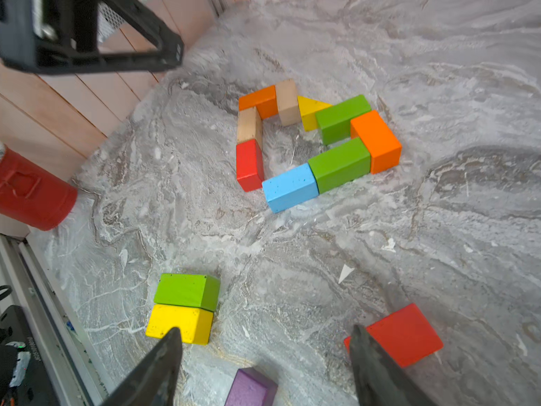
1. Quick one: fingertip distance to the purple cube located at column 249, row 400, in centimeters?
Around 12.1 cm to the purple cube located at column 249, row 400.
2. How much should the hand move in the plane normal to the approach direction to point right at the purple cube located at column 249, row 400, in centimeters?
To line the gripper up with the purple cube located at column 249, row 400 in its own frame, it should move 1.4 cm to the left and 11.5 cm down.
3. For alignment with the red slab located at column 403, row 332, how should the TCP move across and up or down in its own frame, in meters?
To center the red slab located at column 403, row 332 on the tool axis, the gripper moves 0.096 m to the right and 0.062 m down.
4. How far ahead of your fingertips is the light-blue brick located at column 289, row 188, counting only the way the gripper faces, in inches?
7.0 in more.
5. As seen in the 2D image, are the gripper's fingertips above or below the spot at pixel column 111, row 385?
In the 2D image, the gripper's fingertips are above the spot at pixel column 111, row 385.
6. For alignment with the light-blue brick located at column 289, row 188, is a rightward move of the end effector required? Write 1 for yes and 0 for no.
1
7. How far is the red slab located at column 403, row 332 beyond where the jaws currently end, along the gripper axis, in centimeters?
5.0 cm along the approach axis.
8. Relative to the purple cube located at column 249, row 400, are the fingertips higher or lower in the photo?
In the photo, the fingertips appear higher than the purple cube located at column 249, row 400.
